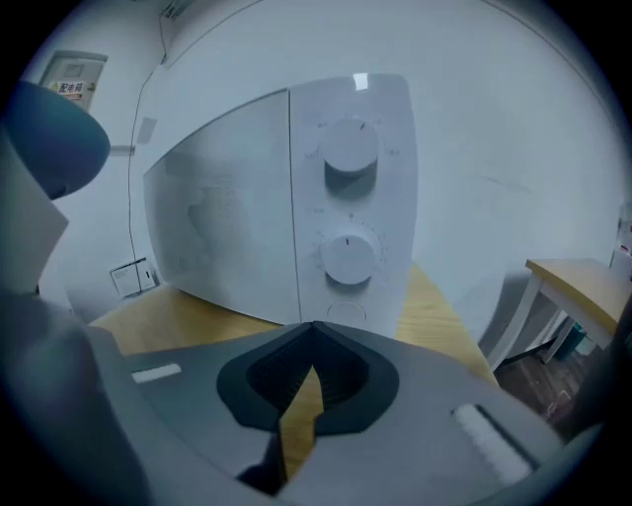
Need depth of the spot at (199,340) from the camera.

Roughly 13.6 centimeters.

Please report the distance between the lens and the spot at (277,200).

12.2 centimeters.

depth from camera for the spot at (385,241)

Its depth is about 10.2 centimeters.

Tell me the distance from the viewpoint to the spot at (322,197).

10.7 centimeters, roughly.

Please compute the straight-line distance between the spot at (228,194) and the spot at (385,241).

Looks like 15.3 centimeters.

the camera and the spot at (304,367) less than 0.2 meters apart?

yes

